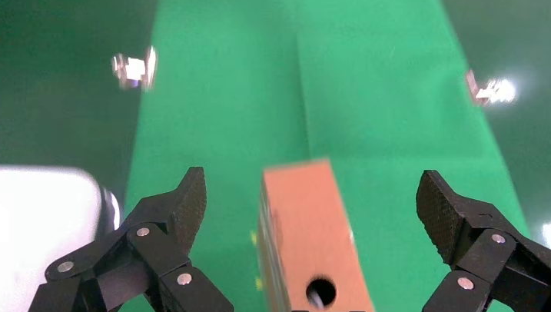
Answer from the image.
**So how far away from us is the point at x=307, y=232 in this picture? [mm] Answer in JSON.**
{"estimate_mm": 221}

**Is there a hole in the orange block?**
Yes, there is a round dark hole in the near end of its top.

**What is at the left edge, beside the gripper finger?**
It is a bright white object with a rounded corner and a dark edge, only partly in view.

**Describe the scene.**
A green cloth with visible creases lies on a dark surface, held by shiny clips at its left and right edges. An orange-topped block with a hole stands on it between two black gripper fingers. A white rounded object is partly visible at the left.

